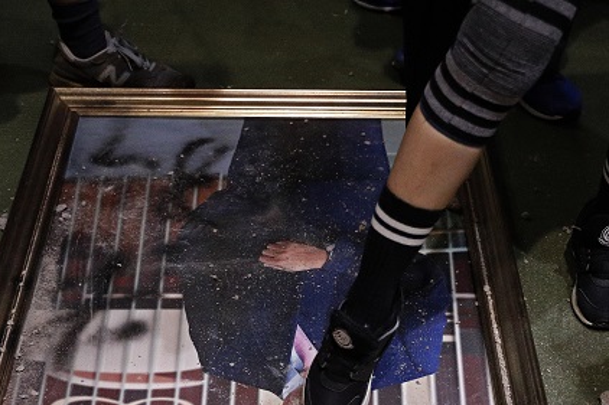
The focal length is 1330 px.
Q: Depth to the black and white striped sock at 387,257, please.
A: 164.1 centimetres
